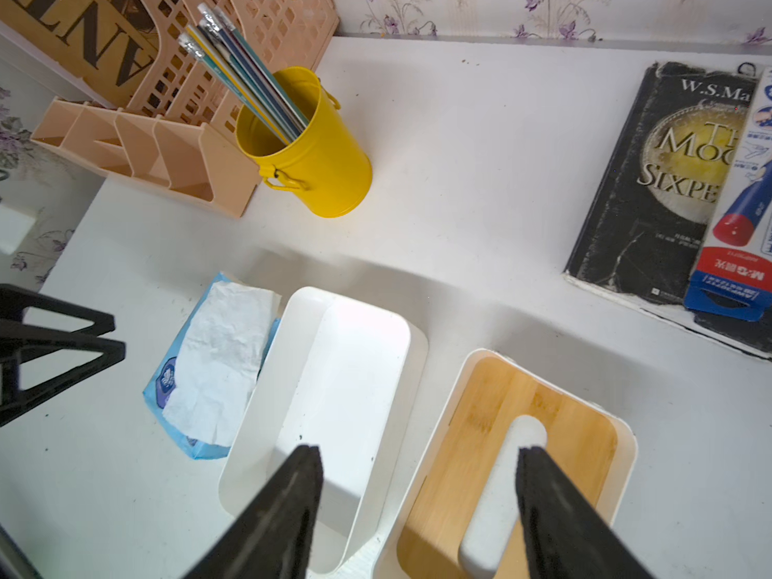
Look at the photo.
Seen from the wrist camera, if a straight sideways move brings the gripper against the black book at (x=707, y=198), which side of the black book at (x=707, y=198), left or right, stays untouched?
Right
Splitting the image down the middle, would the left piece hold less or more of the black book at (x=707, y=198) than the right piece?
Less
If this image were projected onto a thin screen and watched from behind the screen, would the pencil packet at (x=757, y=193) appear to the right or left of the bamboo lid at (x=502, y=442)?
Left
